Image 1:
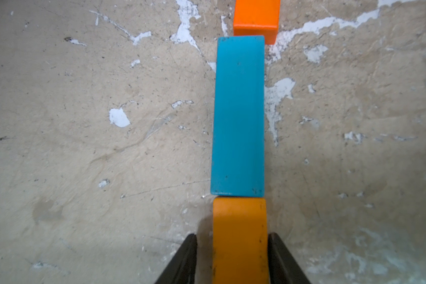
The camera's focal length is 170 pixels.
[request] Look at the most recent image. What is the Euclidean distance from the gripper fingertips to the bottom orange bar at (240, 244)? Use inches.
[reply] 0.4 inches
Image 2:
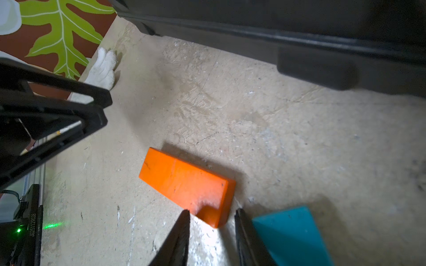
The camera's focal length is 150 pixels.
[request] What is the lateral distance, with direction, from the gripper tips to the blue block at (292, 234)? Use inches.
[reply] 1.5 inches right
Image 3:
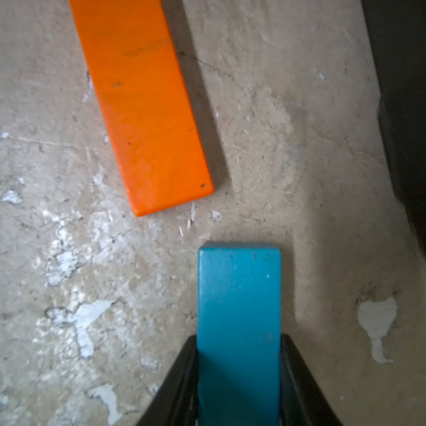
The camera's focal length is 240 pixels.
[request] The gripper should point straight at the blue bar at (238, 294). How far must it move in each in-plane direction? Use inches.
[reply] 0.0 inches right and 1.0 inches up
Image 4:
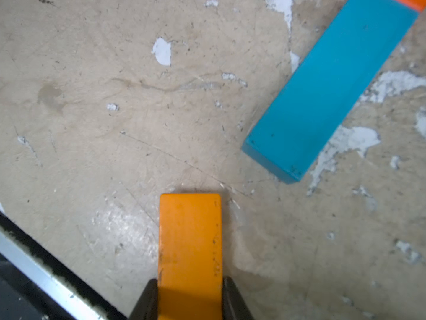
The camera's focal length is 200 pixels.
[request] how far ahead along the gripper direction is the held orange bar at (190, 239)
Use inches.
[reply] 0.2 inches
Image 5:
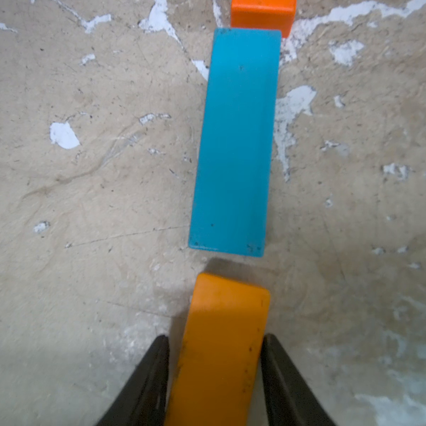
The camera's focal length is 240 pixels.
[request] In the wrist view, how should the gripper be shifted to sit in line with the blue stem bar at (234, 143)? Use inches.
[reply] 0.3 inches right and 2.7 inches up
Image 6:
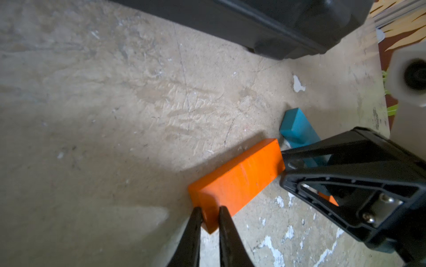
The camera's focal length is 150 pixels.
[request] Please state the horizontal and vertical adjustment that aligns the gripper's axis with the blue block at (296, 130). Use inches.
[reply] 3.5 inches right and 0.7 inches up
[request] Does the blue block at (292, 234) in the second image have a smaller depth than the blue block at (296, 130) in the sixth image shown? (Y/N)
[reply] Y
